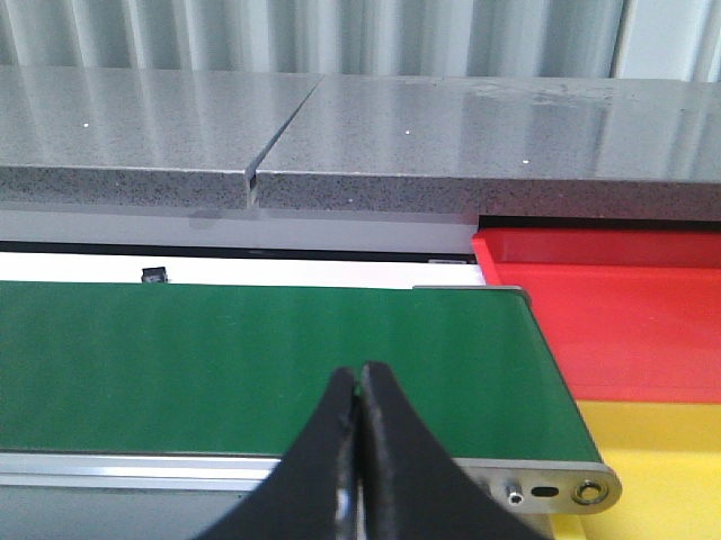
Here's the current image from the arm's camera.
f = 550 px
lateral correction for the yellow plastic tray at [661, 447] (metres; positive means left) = -0.18
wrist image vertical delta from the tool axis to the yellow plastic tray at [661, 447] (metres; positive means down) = 0.15
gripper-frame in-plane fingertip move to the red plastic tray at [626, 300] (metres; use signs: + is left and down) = (-0.23, 0.14)
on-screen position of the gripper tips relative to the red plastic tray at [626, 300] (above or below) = below
